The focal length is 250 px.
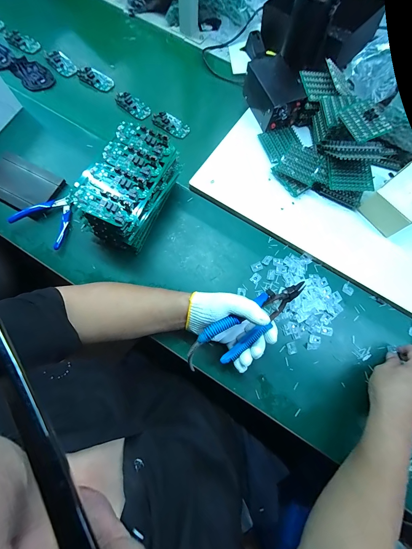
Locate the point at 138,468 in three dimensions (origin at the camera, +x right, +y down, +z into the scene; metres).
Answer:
(-0.066, 0.191, 0.244)

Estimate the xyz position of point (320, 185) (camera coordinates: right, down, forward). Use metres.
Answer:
(0.243, -0.188, 0.523)

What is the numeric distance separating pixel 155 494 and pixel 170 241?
38.2 cm

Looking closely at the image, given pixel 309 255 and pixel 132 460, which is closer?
pixel 132 460

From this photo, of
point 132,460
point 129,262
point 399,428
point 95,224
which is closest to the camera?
point 132,460

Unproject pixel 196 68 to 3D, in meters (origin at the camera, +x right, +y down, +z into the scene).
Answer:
(-0.029, -0.598, 0.719)

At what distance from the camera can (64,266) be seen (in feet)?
1.550

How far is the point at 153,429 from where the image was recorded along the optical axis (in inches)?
11.90

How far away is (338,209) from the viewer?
20.89 inches

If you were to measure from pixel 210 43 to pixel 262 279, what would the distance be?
2.248 feet

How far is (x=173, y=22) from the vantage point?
683mm

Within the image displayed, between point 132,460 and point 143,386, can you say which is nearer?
point 132,460

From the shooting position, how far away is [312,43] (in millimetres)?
533

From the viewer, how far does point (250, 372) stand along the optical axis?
0.445 metres

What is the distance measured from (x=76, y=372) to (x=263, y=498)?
482 millimetres

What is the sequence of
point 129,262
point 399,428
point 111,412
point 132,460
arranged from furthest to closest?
point 129,262 → point 399,428 → point 111,412 → point 132,460

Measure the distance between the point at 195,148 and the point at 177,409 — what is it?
707 millimetres

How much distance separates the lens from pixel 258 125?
0.573 meters

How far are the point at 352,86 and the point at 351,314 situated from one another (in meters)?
0.467

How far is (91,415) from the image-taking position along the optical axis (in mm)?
252

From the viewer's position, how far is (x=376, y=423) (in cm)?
35.7

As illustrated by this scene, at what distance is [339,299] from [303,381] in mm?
170

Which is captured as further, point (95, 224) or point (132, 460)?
point (95, 224)
